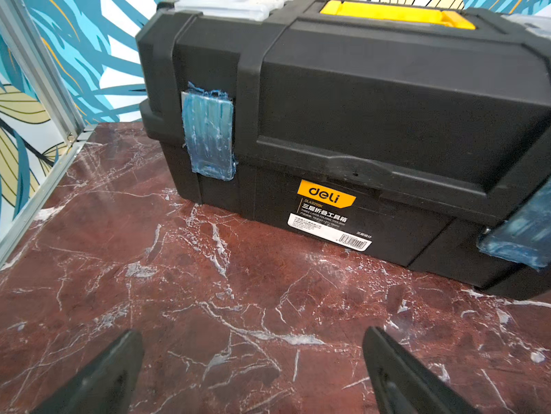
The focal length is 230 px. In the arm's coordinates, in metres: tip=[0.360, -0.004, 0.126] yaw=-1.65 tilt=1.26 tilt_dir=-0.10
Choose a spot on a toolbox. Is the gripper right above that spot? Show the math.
Toolbox: at (380, 128)
Spot straight below the gripper: (244, 392)
Gap right in the picture ≈ 0.087 m
Gap up in the picture ≈ 0.116 m
Picture right, in the arm's axes = (cos(yaw), sin(yaw)) = (cos(-1.65), sin(-1.65)) = (-0.079, -0.997)
Picture up, in the arm's axes = (-sin(yaw), cos(yaw)) = (0.997, -0.079)
Move = gap right · picture right + gap up · picture up = 0.087 · (-0.079, -0.997) + 0.116 · (0.997, -0.079) = (0.109, -0.096) m
Goal = tip + move = (0.360, -0.004) + (0.109, -0.096) = (0.469, -0.100) m
Length of the move = √(0.109² + (-0.096)²) = 0.145 m
Lined up (within 0.02 m)? 0.145 ≥ 0.02, so no
